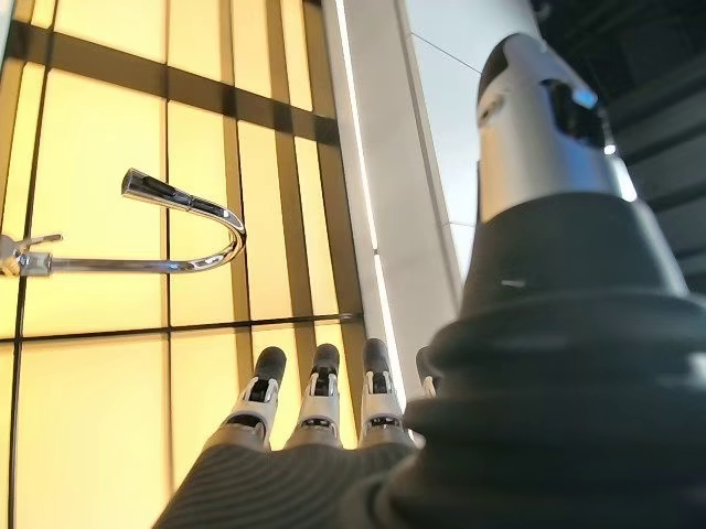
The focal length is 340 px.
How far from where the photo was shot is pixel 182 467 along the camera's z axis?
0.605 metres

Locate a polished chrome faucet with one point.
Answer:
(175, 197)
